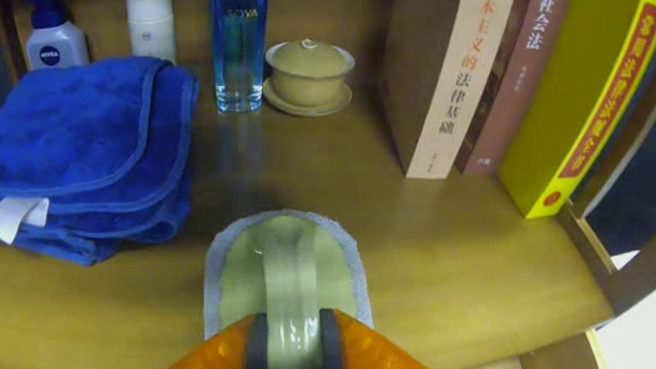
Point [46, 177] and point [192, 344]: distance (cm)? 15.9 cm
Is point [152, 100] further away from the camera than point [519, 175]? No
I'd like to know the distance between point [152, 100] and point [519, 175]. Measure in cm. 31.6 cm
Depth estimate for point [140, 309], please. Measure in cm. 23.0 cm
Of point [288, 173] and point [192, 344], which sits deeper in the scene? Point [288, 173]
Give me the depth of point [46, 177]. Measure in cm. 22.8 cm
